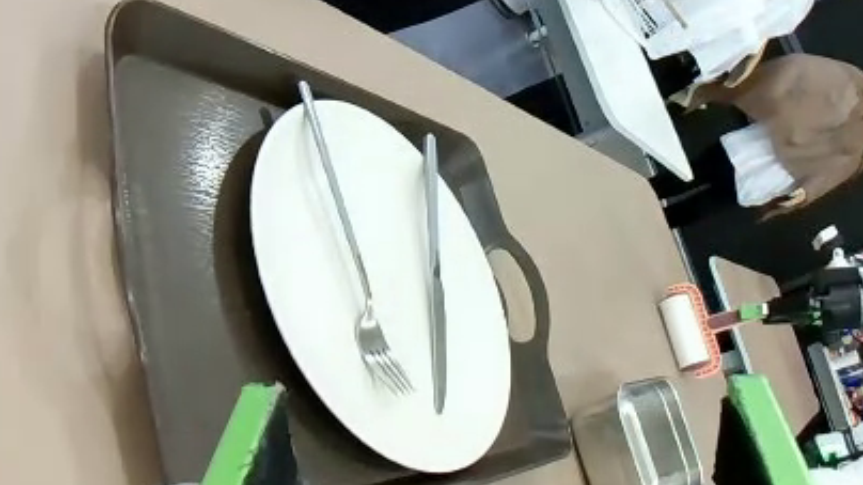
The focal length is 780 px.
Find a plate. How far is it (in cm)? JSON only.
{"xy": [381, 283], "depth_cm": 49.3}
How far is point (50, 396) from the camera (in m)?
0.27
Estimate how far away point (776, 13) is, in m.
2.56
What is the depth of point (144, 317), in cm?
33.0
